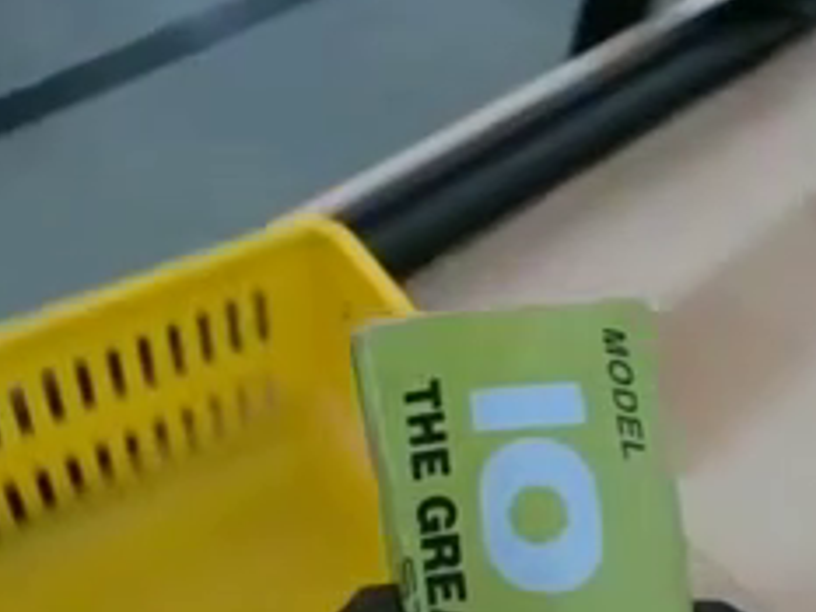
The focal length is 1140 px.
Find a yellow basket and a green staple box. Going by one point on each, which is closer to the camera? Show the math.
Yellow basket: pixel (92, 473), depth ≈ 28.0 cm
Green staple box: pixel (530, 596), depth ≈ 9.9 cm
Compare the depths: 9.9 < 28.0
Closer to the camera: green staple box
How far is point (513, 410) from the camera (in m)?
0.103
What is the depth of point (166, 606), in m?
0.276
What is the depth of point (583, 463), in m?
0.102
